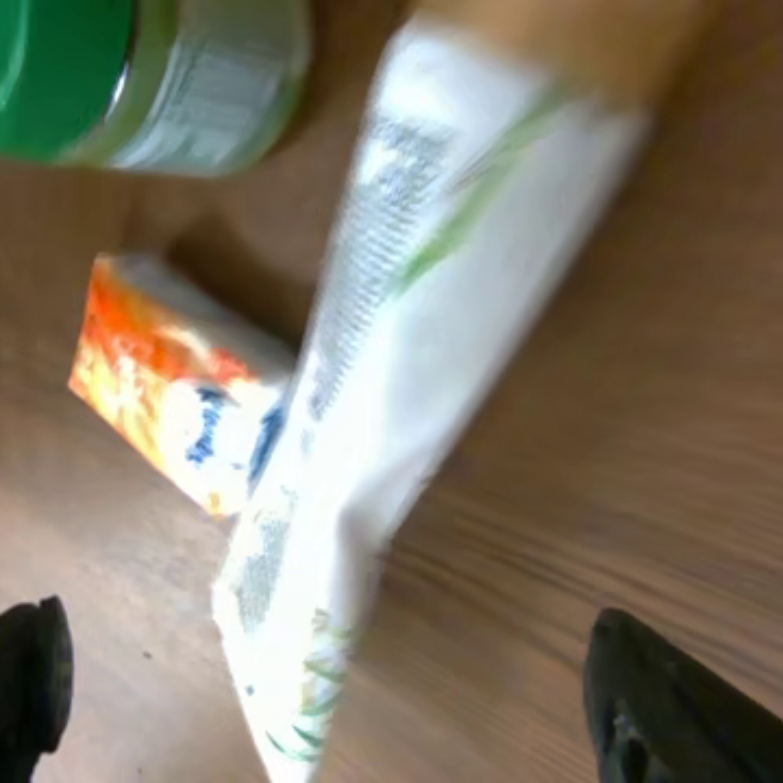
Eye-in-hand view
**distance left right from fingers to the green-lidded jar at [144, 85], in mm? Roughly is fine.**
Left: 35mm.

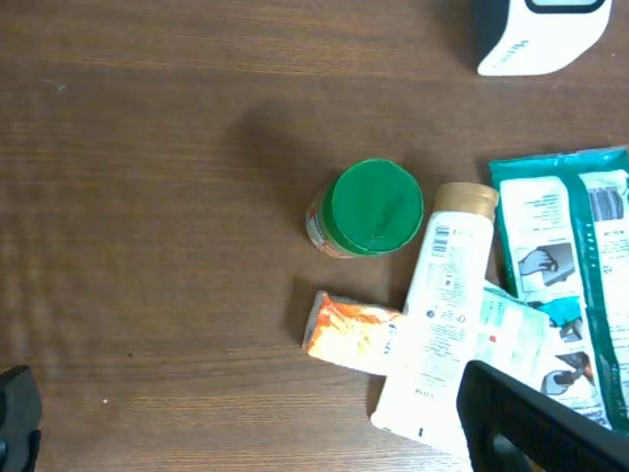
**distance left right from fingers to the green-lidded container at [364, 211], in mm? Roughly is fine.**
Right: 78mm.

